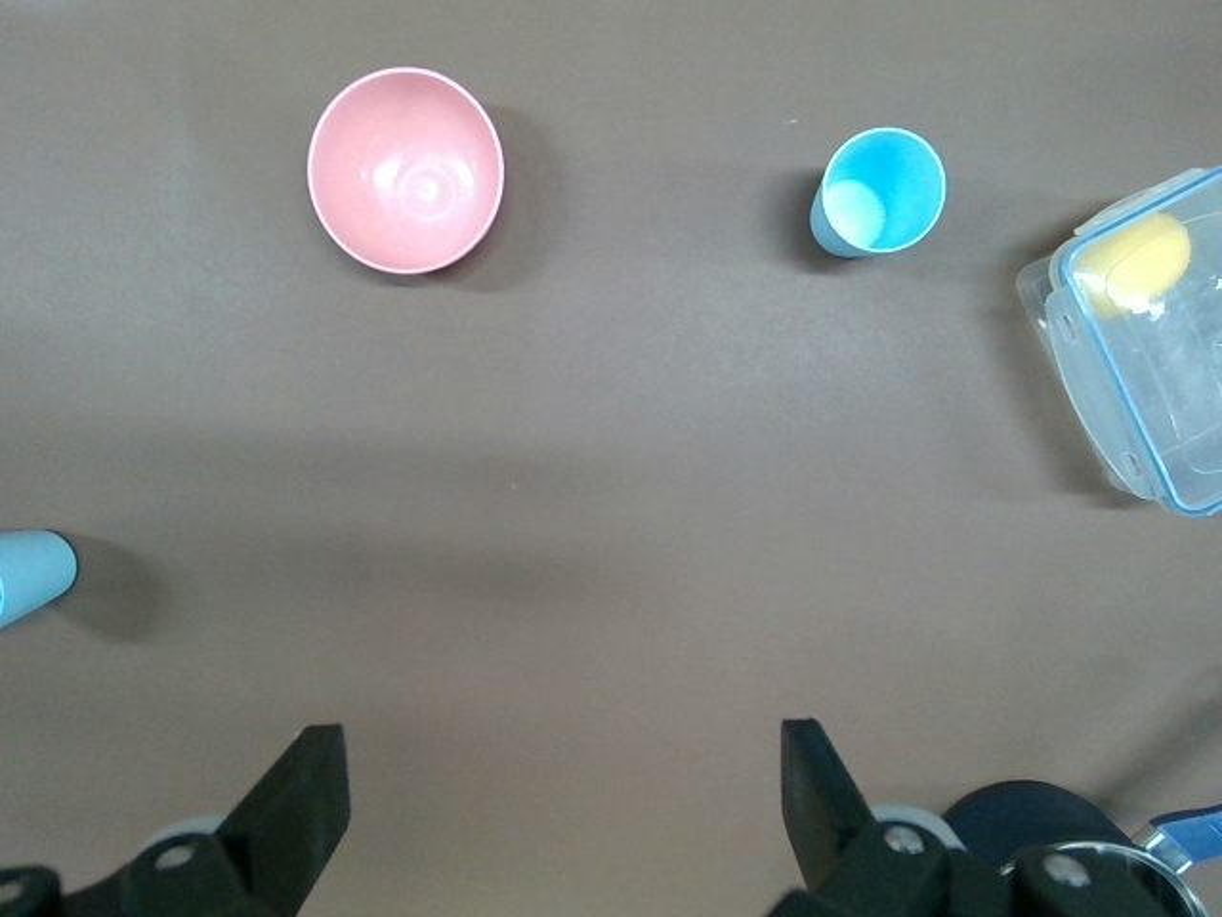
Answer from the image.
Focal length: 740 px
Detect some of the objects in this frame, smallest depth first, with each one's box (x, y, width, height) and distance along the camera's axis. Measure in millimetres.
yellow object: [1073, 212, 118, 105]; 473 mm
clear plastic container: [1018, 168, 204, 348]; 479 mm
blue cup: [810, 126, 137, 132]; 518 mm
pink bowl: [307, 67, 197, 206]; 529 mm
blue cup: [0, 529, 78, 98]; 543 mm

